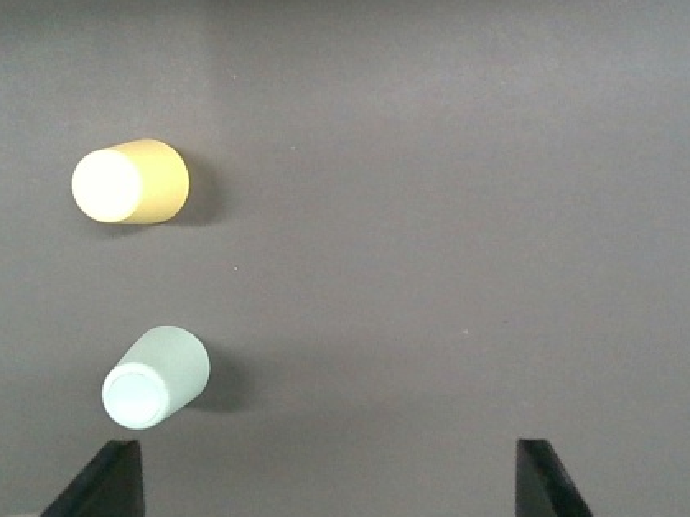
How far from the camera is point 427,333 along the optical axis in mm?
585

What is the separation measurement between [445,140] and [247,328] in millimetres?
248

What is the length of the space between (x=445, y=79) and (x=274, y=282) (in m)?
0.236

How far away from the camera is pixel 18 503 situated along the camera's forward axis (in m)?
0.638

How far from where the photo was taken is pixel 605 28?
20.99 inches

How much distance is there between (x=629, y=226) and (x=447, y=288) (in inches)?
6.73

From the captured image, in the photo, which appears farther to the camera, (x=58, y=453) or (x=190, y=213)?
(x=58, y=453)

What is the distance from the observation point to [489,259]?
1.872 ft

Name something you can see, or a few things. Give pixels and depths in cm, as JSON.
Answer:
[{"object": "yellow cup", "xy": [130, 183], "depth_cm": 49.2}]

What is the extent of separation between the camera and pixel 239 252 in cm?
58.4

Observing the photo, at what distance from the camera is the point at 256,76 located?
55.8 cm

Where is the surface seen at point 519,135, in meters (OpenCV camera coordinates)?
(0.153, -0.108, 0.552)

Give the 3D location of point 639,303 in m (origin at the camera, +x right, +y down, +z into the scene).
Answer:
(0.266, 0.041, 0.569)

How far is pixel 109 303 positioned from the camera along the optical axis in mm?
600

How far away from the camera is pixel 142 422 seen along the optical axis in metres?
0.513

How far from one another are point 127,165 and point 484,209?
30.2cm

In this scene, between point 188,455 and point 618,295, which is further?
point 188,455

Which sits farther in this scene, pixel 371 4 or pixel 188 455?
pixel 188 455
